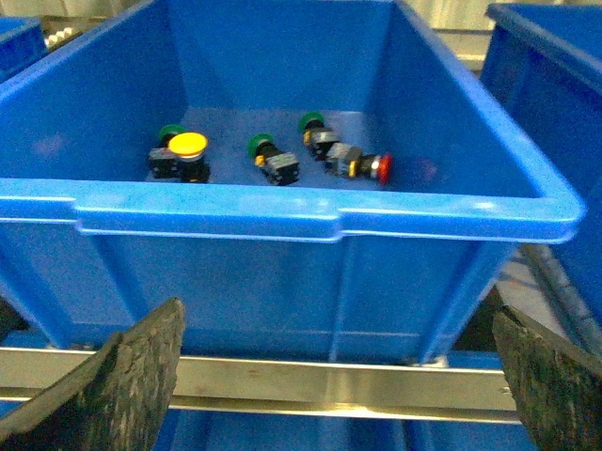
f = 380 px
**Question:** Which is farther out, pixel <66, 433> or the red button at <382, 168>?
**Answer:** red button at <382, 168>

**Question:** Which sits further from the lens, pixel <70, 407> or the yellow button at <188, 143>?
**Answer:** yellow button at <188, 143>

**Question:** What distance is there between the yellow button at <188, 143> and the red button at <382, 168>? (in metres) Number only.
**Answer:** 0.22

**Question:** How far is pixel <55, 116> located from pixel <66, 433>? (in metres) Number only.
**Answer:** 0.30

**Question:** need distance pixel <152, 228> to pixel <485, 128>
(in metres) Number only.
**Answer:** 0.20

